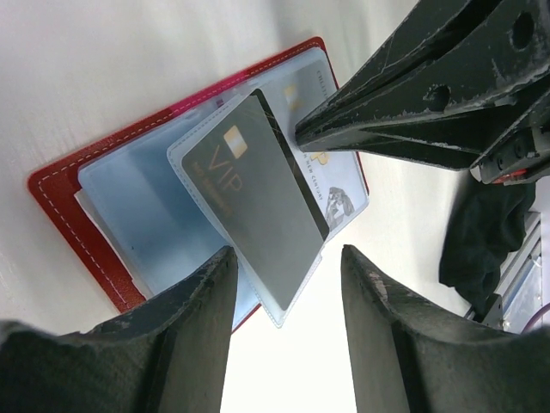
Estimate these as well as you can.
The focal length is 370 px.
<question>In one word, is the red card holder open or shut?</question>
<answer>Open</answer>
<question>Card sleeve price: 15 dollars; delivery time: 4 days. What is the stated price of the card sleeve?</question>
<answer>15 dollars</answer>
<question>Please report the distance between the lens and the red card holder near (78, 202). Give it in centimeters. Digits only.</question>
<answer>13.1</answer>
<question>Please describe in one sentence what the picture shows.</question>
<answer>The picture shows black gripper fingers around a red holder with several cards in clear sleeves, including a dark one marked "VIP", on a white surface.</answer>
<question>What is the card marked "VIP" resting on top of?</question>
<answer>The card marked "VIP" is resting on top of other cards in clear sleeves and a red card holder.</answer>
